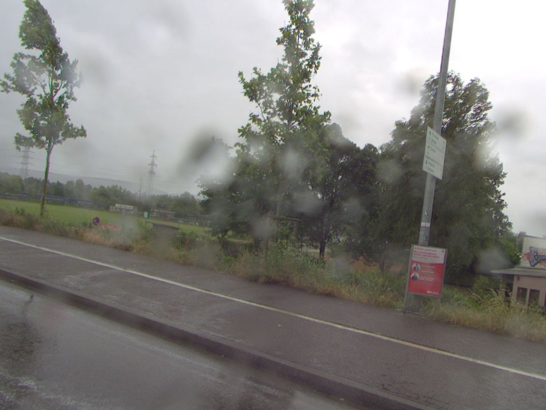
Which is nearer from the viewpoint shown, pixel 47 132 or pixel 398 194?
pixel 47 132

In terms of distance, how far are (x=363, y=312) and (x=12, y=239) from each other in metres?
10.4

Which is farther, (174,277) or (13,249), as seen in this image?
(13,249)

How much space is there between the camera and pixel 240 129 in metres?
12.8

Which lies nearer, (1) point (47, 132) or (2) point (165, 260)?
(2) point (165, 260)

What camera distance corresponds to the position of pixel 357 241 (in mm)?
45156

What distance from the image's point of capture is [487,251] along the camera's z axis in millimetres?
44208

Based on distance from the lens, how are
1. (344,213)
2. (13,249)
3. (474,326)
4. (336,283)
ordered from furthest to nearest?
(344,213) > (13,249) > (336,283) > (474,326)

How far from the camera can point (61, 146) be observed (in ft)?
62.8

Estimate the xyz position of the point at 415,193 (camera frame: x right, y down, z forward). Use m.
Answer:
(10.75, -0.85, 32.32)

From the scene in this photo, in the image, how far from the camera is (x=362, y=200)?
38.4 m

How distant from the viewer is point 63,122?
17.6 metres

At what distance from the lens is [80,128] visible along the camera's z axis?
17920 millimetres

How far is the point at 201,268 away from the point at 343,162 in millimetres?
36875

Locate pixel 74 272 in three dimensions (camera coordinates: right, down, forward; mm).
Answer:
(-3813, 1270, 8850)

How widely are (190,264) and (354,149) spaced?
101ft

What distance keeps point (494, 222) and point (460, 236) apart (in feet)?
58.5

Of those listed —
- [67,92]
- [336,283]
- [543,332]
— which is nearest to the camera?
[543,332]

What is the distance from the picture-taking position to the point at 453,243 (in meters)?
32.9

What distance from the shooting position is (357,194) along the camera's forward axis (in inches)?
1803

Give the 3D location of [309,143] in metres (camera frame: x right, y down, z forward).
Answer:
(0.90, -1.39, 10.48)

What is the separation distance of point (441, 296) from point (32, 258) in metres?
8.49

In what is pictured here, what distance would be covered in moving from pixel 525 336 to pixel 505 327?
328 mm
